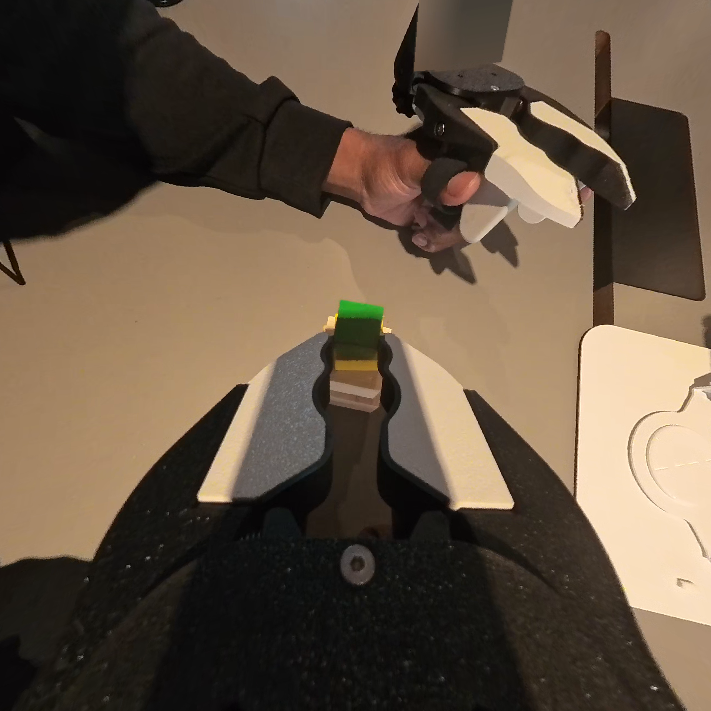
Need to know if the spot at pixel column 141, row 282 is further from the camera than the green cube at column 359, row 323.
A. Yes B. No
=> A. Yes
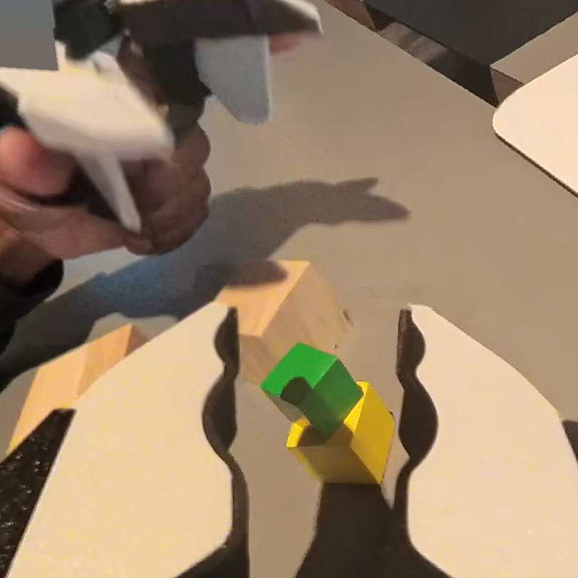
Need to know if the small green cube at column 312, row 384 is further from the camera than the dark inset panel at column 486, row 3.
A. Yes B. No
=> B. No
